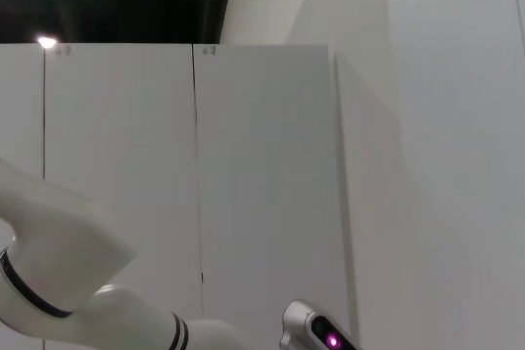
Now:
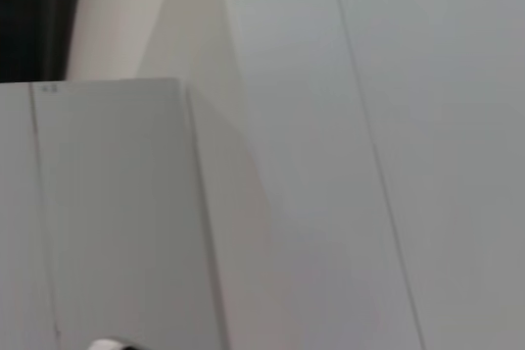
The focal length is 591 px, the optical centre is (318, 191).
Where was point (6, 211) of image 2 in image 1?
[163, 162]
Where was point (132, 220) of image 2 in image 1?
[273, 182]
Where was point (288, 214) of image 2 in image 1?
[429, 197]
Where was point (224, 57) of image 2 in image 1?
[378, 28]
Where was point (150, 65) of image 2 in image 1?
[301, 29]
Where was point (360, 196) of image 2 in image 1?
[514, 190]
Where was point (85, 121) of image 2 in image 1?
[239, 83]
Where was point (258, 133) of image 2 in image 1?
[405, 111]
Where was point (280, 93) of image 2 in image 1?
[435, 71]
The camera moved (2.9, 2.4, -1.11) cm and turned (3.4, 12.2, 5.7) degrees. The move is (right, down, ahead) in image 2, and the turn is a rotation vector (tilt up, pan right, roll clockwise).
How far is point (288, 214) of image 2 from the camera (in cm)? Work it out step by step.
Same point in image 1: (429, 197)
Lens distortion: small
Corrected for the turn = (429, 197) rotated by (-3.4, -12.2, -5.7) degrees = (304, 227)
Parallax in x = 304 - 288 = 16 px
Pixels from centre = 304 - 318 = -14 px
Depth = (focal length · move right - pixels from centre · move ahead) / parallax = (591 · 2.9 - (-14) · (-1.11)) / 16 = (1713.9 - 15.54) / 16 = 1698.36 / 16 = 106.1 cm
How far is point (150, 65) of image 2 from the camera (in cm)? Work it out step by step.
Same point in image 1: (301, 29)
Lens distortion: small
Corrected for the turn = (301, 29) rotated by (-3.4, -12.2, -5.7) degrees = (159, 71)
Parallax in x = 159 - 150 = 9 px, too small to triangulate
Depth ≈ 195.3 cm
